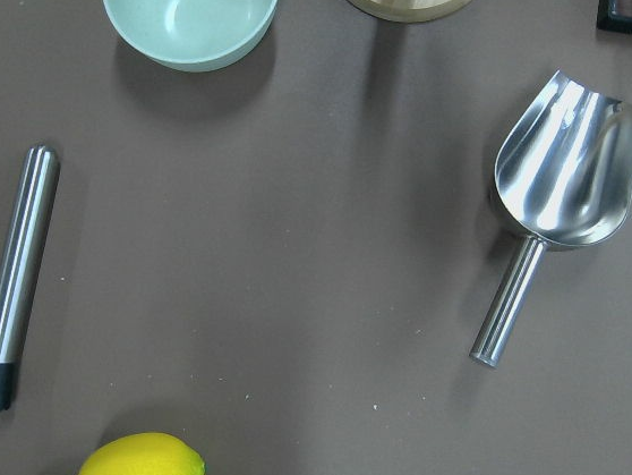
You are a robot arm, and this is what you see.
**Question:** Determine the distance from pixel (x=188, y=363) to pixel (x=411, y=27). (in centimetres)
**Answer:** Straight line: 32.7 cm.

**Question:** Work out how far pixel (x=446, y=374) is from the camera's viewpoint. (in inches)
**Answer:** Roughly 15.6 in.

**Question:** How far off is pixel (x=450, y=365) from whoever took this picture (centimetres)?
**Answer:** About 39.8 cm from the camera.

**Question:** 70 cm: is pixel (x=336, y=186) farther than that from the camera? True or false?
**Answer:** False.

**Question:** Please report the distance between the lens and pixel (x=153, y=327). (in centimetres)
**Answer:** The depth is 40.6 cm.

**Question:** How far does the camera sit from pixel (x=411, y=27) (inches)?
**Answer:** Roughly 17.3 in from the viewpoint.

